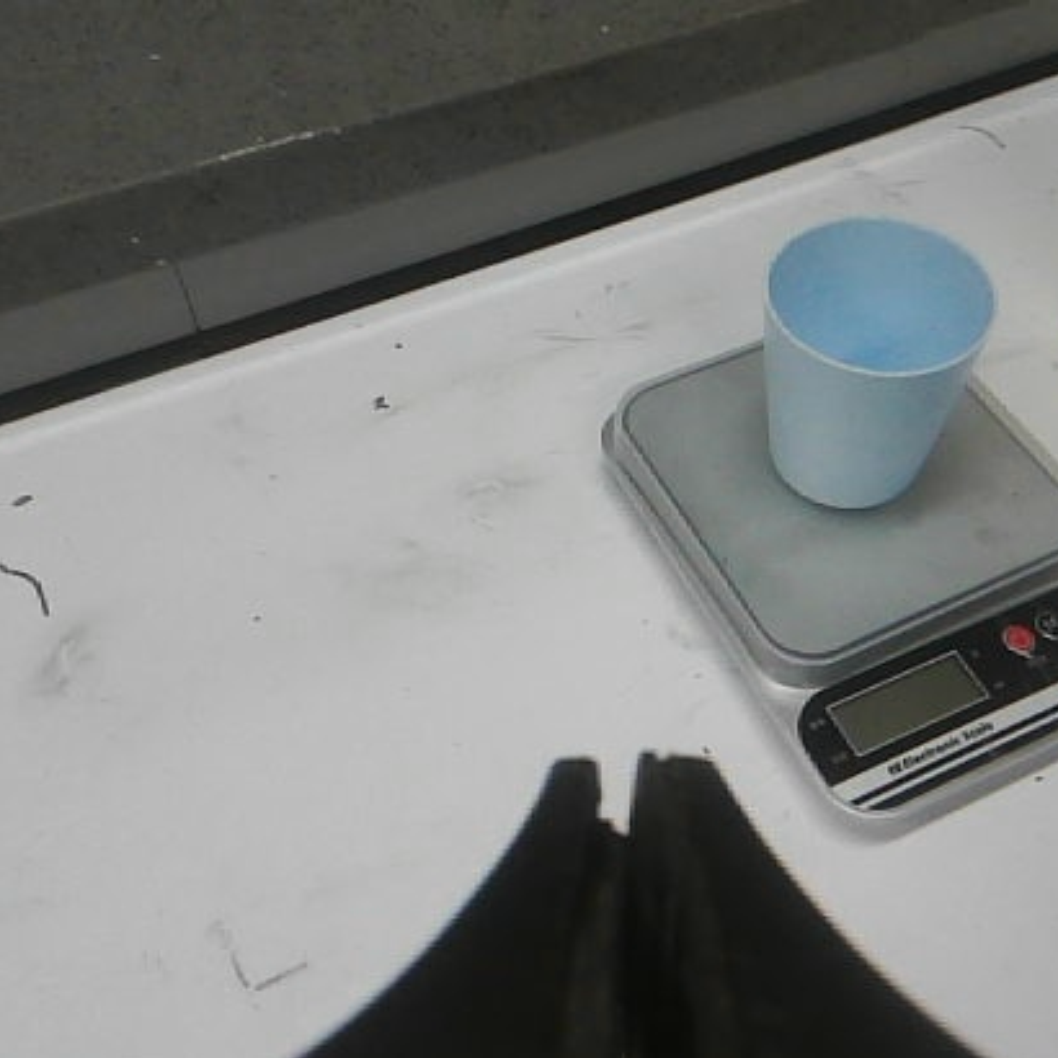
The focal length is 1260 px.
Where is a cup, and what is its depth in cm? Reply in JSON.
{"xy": [876, 303], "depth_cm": 44.3}
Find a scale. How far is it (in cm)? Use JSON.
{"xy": [943, 638], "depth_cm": 44.8}
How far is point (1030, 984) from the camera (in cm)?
39.7
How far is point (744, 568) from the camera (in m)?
0.448
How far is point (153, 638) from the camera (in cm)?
47.1
